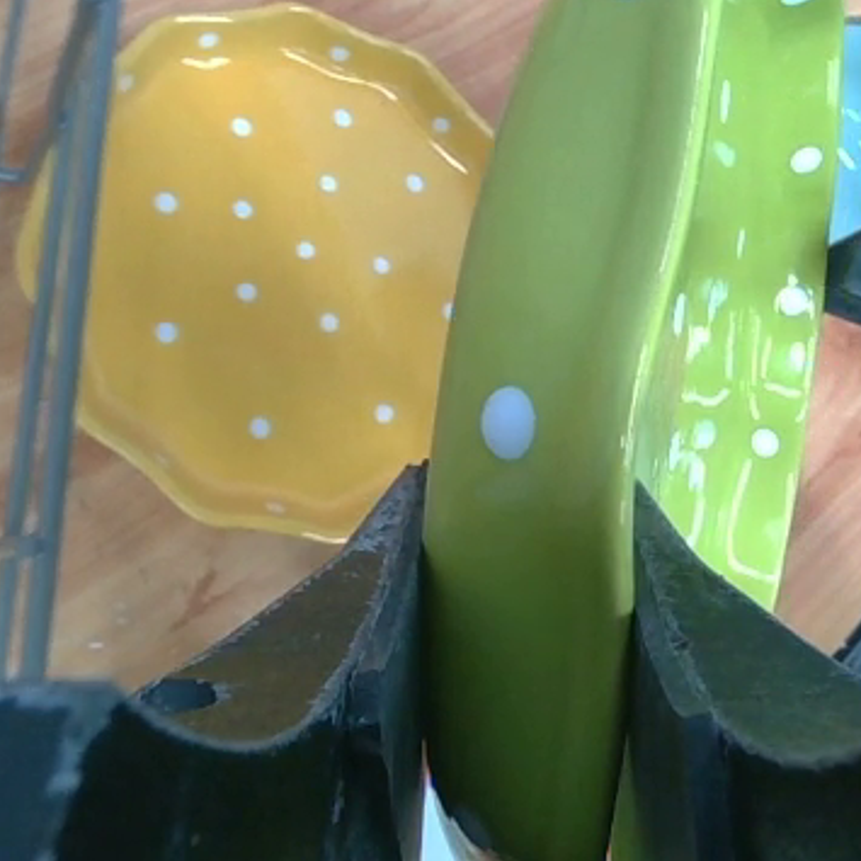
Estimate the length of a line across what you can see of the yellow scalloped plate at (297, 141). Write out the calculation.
Actual size: about 19.2 cm
Opposite edges: (240, 526), (318, 12)
Size in the image = sqrt((318 - 240)^2 + (526 - 12)^2) = 520 px
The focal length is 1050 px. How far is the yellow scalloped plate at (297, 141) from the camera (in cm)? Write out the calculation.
Distance = focal length * actual size / size in the image = 1050 * 19.2 / 520 = 38.8 cm
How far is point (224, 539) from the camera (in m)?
0.367
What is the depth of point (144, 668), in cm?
34.6
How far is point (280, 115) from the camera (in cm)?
39.1
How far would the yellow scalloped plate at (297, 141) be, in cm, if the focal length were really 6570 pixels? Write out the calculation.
Distance = focal length * actual size / size in the image = 6570 * 19.2 / 520 = 242.6 cm
